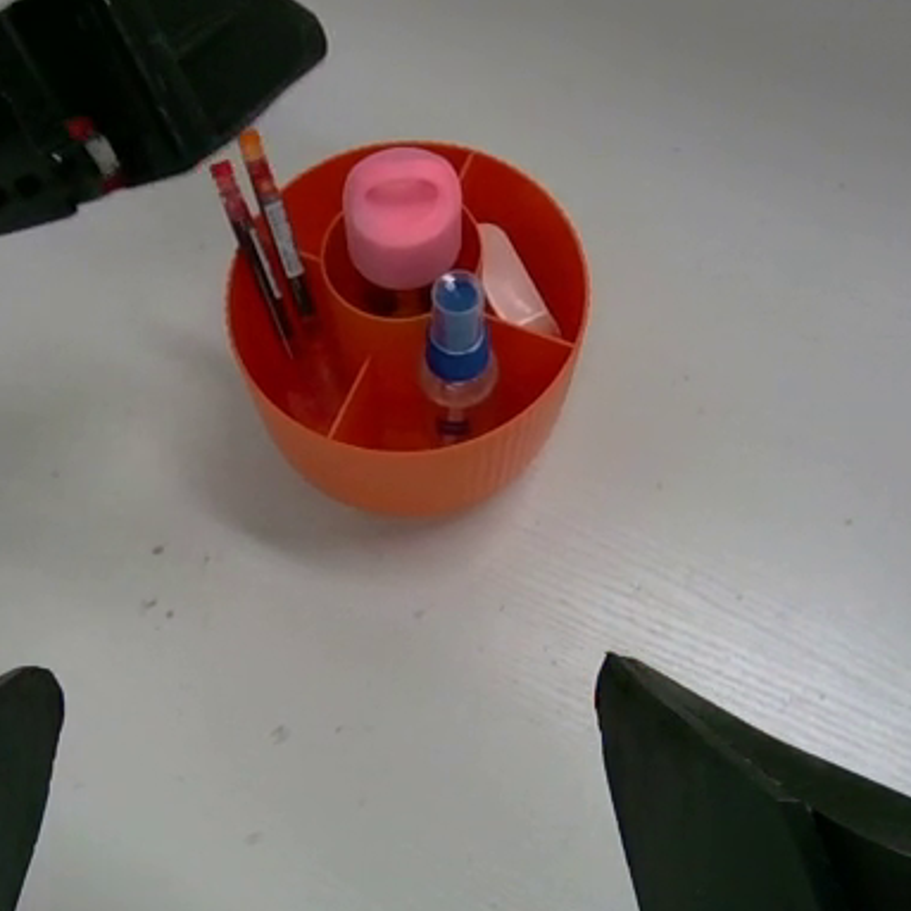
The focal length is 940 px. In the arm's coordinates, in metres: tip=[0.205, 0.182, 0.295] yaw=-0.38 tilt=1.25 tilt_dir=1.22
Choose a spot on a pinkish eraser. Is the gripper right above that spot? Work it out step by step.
Pinkish eraser: at (398, 191)
Spot straight below the gripper: (405, 837)
Gap right in the picture ≈ 0.010 m
Gap up in the picture ≈ 0.197 m
Picture right, in the arm's axes = (cos(yaw), sin(yaw)) = (cos(-0.38), sin(-0.38)) = (0.929, -0.371)
Picture up, in the arm's axes = (-sin(yaw), cos(yaw)) = (0.371, 0.929)
Move = gap right × picture right + gap up × picture up = 0.010 × (0.929, -0.371) + 0.197 × (0.371, 0.929) = (0.082, 0.179) m
New position = tip + move = (0.205, 0.182) + (0.082, 0.179) = (0.287, 0.361) m
Distance to move = √(0.082² + 0.179²) = 0.197 m
Lined up (within 0.02 m)? 0.197 ≥ 0.02, so no
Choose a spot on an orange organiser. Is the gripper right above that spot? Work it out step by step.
Orange organiser: at (346, 412)
Spot straight below the gripper: (405, 837)
Gap right in the picture ≈ -0.015 m
Gap up in the picture ≈ 0.150 m
Picture right, in the arm's axes = (cos(yaw), sin(yaw)) = (cos(-0.38), sin(-0.38)) = (0.929, -0.371)
Picture up, in the arm's axes = (-sin(yaw), cos(yaw)) = (0.371, 0.929)
Move = gap right × picture right + gap up × picture up = -0.015 × (0.929, -0.371) + 0.150 × (0.371, 0.929) = (0.042, 0.145) m
New position = tip + move = (0.205, 0.182) + (0.042, 0.145) = (0.247, 0.327) m
Distance to move = √(0.042² + 0.145²) = 0.151 m
Lined up (within 0.02 m)? 0.151 ≥ 0.02, so no
